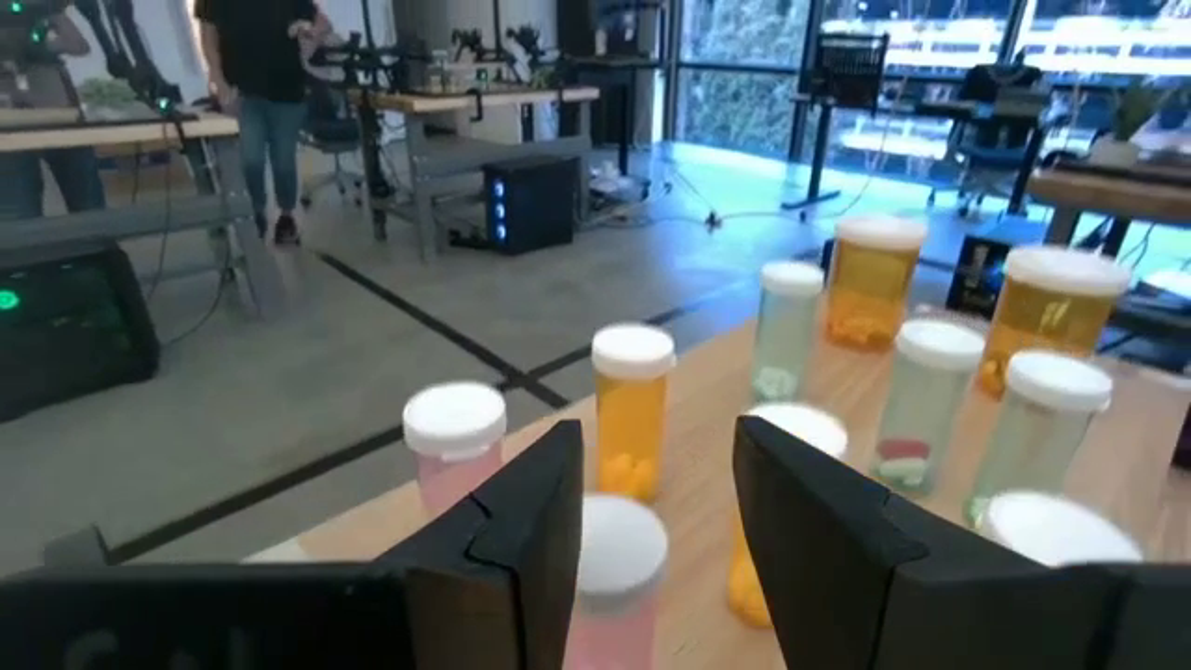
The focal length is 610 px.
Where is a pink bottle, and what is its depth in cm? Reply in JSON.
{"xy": [453, 415], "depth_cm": 16.0}
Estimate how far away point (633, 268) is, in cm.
314.0
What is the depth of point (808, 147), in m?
4.564
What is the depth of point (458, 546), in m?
0.062
